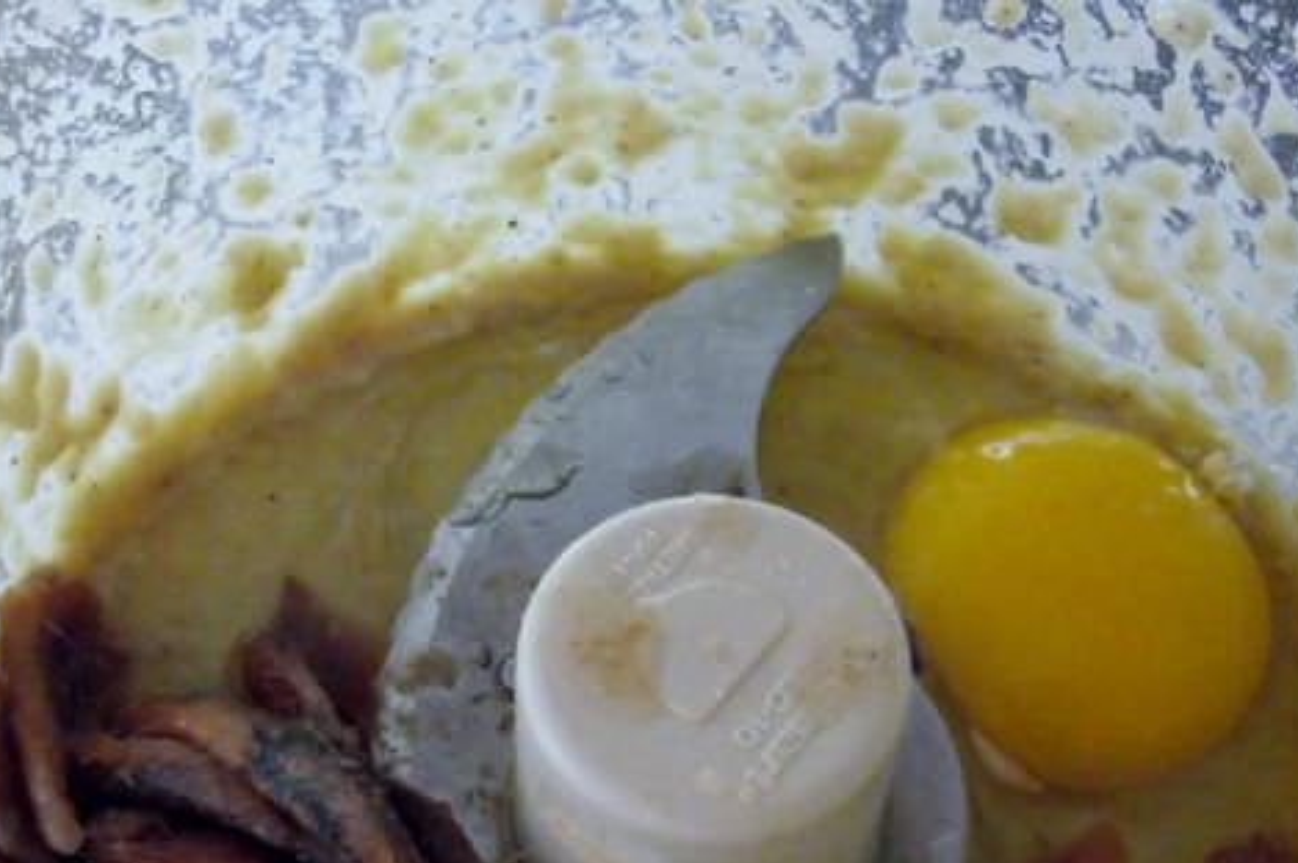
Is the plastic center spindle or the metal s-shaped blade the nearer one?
the plastic center spindle
